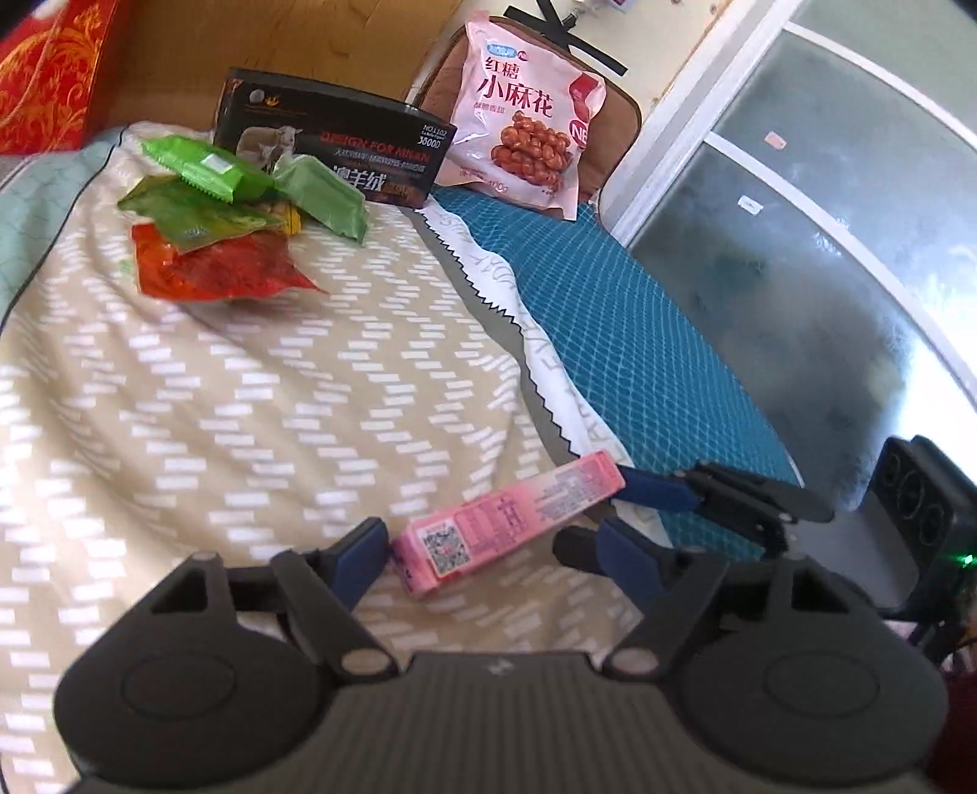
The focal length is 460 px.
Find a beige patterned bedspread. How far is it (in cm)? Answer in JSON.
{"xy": [257, 391], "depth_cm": 16.5}
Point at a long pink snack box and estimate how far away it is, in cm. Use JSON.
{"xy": [507, 523], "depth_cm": 16.2}
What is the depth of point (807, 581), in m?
0.074
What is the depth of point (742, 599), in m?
0.079
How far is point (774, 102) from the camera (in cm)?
47.0
